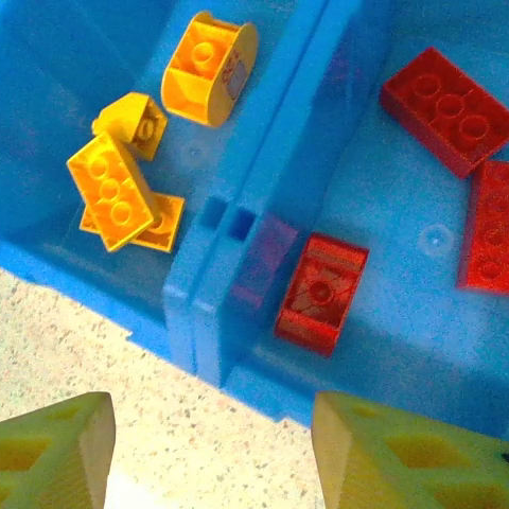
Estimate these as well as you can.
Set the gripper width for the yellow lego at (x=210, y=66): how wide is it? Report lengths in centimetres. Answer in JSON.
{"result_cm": 4.7}
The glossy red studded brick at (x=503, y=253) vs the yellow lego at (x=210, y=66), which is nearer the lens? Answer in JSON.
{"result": "glossy red studded brick"}
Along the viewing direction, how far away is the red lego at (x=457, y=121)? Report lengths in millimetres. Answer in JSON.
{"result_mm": 212}
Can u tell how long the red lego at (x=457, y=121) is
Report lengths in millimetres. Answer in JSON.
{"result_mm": 64}
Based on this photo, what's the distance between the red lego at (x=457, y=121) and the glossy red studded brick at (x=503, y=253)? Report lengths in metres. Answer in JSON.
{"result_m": 0.071}
